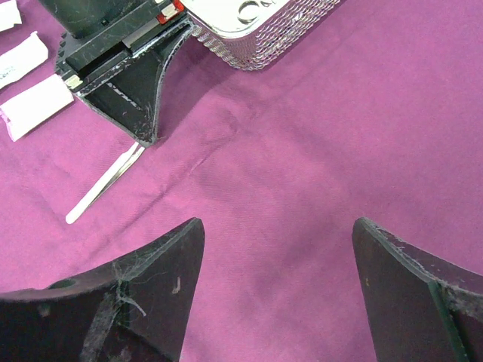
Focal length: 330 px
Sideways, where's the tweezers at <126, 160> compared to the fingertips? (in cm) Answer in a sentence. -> Compared with the fingertips, the tweezers at <126, 160> sits off to the side by 14.6 centimetres left.
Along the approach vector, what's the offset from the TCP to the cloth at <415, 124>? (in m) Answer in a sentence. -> Along where the gripper points, the separation between its tips and the cloth at <415, 124> is 0.147 metres.
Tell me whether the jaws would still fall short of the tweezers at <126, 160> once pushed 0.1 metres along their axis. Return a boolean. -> true
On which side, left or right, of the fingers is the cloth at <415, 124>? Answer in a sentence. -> Compared with the jaws, the cloth at <415, 124> is off to the right.
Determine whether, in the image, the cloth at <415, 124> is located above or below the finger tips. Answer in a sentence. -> In the image, the cloth at <415, 124> is above the finger tips.
